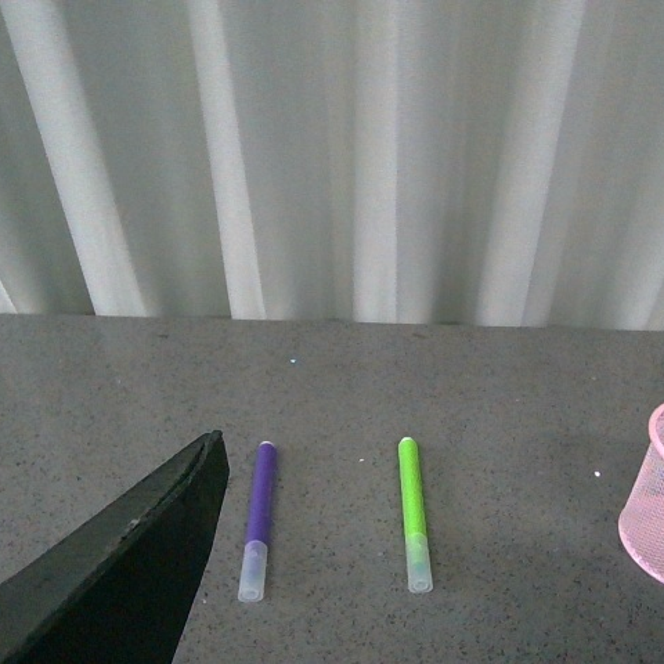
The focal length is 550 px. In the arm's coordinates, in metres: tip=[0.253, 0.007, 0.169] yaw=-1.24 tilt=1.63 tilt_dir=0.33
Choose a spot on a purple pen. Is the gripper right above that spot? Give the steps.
Purple pen: at (251, 591)
Going straight down, the gripper lands: below the image
Error right in the image ≈ -0.093 m
Error up in the image ≈ 0.160 m
Image right, in the arm's axes = (cos(yaw), sin(yaw)) = (cos(-1.24), sin(-1.24)) = (0.325, -0.946)
Image up, in the arm's axes = (-sin(yaw), cos(yaw)) = (0.946, 0.325)
Move = error right · image right + error up · image up = -0.093 · (0.325, -0.946) + 0.160 · (0.946, 0.325) = (0.121, 0.140) m
Goal = tip + move = (0.253, 0.007) + (0.121, 0.140) = (0.374, 0.147) m
Distance to move = √(0.121² + 0.140²) = 0.185 m
Lined up (within 0.02 m)? 0.185 ≥ 0.02, so no
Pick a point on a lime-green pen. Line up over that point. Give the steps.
Lime-green pen: at (408, 450)
Going straight down, the gripper lands: below the image
Error right in the image ≈ 0.009 m
Error up in the image ≈ 0.285 m
Image right, in the arm's axes = (cos(yaw), sin(yaw)) = (cos(-1.24), sin(-1.24)) = (0.325, -0.946)
Image up, in the arm's axes = (-sin(yaw), cos(yaw)) = (0.946, 0.325)
Move = error right · image right + error up · image up = 0.009 · (0.325, -0.946) + 0.285 · (0.946, 0.325) = (0.273, 0.084) m
Goal = tip + move = (0.253, 0.007) + (0.273, 0.084) = (0.526, 0.091) m
Distance to move = √(0.273² + 0.084²) = 0.286 m
Already lined up (within 0.02 m)? 0.286 ≥ 0.02, so no
